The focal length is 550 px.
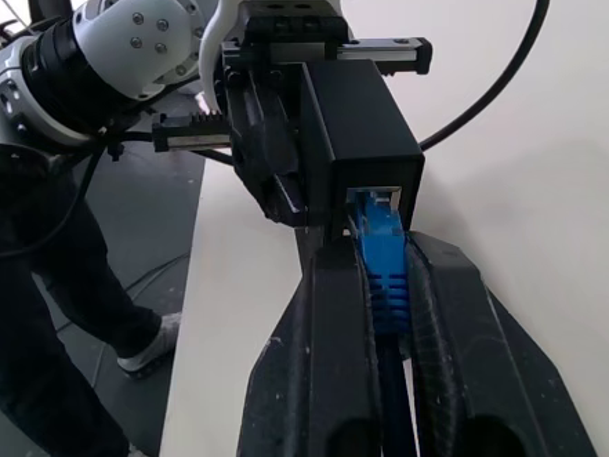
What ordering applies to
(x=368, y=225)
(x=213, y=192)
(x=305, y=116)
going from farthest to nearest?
(x=213, y=192), (x=305, y=116), (x=368, y=225)

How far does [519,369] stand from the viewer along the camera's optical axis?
63 mm

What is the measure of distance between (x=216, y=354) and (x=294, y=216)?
0.180 m

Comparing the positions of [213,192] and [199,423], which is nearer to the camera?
[199,423]

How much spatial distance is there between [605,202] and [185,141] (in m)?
0.208

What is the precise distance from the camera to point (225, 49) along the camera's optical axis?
17.5 centimetres

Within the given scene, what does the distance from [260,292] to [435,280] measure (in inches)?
9.58

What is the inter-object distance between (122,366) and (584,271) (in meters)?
1.111

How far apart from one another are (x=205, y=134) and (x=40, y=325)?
0.785m

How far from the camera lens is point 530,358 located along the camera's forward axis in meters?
0.065

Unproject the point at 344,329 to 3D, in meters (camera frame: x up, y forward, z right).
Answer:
(-0.012, 0.068, 0.005)

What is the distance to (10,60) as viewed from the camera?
0.927ft

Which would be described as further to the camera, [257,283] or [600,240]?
[257,283]

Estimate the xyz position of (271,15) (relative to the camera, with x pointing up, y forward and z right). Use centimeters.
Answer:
(6.9, 17.4, -1.1)

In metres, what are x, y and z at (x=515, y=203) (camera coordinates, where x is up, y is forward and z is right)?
(0.014, 0.291, 0.115)

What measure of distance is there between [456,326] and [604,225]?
23.1 cm

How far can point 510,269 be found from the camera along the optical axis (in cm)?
26.2

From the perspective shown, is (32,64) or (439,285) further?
(32,64)

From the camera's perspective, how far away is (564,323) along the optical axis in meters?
0.231

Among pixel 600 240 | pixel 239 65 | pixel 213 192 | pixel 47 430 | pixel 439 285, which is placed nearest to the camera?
pixel 439 285

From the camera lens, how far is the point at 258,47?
0.171 meters

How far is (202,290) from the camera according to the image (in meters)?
0.325

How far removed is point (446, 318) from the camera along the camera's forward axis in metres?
0.068
